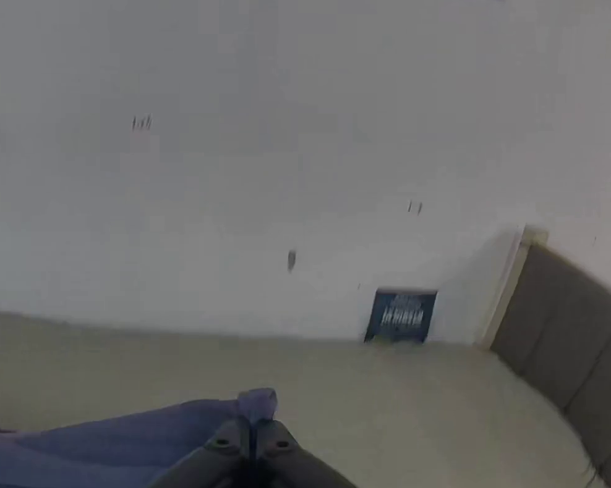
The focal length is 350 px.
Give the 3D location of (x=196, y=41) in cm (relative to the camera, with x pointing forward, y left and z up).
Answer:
(59.0, 19.8, 39.8)

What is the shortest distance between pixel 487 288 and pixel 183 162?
820mm

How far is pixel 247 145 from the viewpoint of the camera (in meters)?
0.677

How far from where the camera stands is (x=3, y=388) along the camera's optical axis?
44.1cm

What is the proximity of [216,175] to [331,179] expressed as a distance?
9.36 inches

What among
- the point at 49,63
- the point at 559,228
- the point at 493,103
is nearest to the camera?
the point at 49,63

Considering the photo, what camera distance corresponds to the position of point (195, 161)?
0.669 metres

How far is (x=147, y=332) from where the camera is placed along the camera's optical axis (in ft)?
2.382

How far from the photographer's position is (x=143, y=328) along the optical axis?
0.734 m

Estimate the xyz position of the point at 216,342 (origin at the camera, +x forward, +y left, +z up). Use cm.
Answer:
(73.2, 19.4, -21.6)

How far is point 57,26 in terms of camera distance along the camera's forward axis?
0.514 meters

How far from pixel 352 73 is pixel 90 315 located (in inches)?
31.83

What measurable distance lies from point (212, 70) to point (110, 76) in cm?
20.8

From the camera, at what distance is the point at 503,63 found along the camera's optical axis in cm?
69.2

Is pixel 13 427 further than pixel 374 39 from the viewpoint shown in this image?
No

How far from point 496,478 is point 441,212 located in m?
0.570

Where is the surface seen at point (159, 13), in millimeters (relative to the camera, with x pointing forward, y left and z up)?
(555, 266, 461)

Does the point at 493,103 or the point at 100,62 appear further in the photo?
the point at 493,103

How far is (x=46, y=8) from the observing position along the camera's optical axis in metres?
0.491

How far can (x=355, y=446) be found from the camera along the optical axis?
507mm

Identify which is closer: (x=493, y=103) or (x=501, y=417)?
(x=501, y=417)

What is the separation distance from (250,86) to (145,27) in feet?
0.811

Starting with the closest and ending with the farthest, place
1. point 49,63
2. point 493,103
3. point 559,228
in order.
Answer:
point 49,63 < point 493,103 < point 559,228
